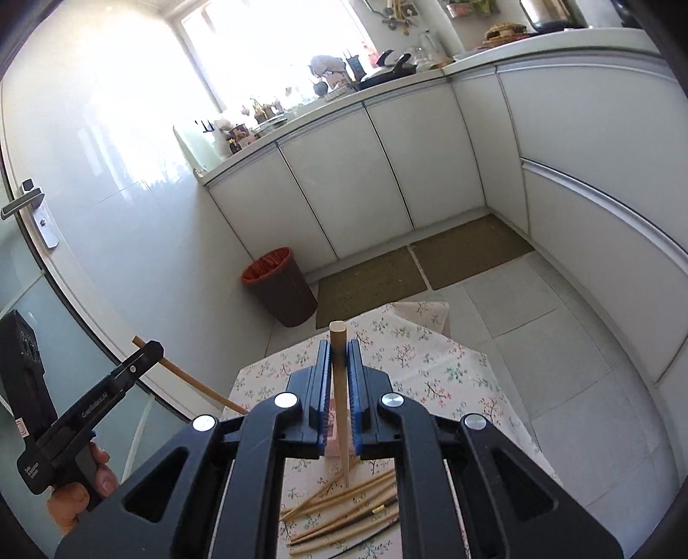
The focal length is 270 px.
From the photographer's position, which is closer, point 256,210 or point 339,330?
point 339,330

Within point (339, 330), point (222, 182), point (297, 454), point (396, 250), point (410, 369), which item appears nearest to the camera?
point (297, 454)

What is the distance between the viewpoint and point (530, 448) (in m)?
0.268

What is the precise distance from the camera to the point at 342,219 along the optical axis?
1190 mm

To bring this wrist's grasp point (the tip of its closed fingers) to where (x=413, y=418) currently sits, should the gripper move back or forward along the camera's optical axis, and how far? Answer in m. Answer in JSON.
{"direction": "back", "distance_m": 0.060}

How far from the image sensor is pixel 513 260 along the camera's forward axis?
0.887 meters

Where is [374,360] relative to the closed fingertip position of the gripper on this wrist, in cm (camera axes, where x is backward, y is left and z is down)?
(-39.6, -7.0, 12.1)

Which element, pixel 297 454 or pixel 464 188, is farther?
pixel 464 188

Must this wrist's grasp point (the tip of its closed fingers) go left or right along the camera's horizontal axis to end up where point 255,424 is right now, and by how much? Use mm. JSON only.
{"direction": "left", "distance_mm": 25}

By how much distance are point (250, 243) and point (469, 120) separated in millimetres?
1167

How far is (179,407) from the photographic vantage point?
487 mm

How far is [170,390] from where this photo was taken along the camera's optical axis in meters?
0.487

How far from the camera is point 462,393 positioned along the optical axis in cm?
38.2

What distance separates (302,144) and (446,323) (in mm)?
877

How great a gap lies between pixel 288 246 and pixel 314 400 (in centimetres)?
123.1

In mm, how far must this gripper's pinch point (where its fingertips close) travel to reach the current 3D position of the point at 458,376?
372

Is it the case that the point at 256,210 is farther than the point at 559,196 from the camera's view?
Yes

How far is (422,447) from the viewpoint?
2.25 inches

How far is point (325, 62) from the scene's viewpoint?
39.48 inches

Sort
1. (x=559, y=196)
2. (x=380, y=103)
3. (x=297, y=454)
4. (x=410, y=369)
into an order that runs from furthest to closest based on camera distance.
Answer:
(x=380, y=103) → (x=559, y=196) → (x=410, y=369) → (x=297, y=454)

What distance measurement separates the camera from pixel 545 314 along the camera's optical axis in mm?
649

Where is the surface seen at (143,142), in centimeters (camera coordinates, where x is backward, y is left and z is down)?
(-70.4, 75.8, -54.6)

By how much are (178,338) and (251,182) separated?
28.86 inches

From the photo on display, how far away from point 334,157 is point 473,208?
71.0 cm

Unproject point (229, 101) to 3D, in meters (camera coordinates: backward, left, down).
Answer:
(-1.339, 0.725, -1.205)

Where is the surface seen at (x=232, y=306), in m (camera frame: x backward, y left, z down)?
(-1.023, 0.438, 0.092)

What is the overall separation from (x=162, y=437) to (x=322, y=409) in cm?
59.6
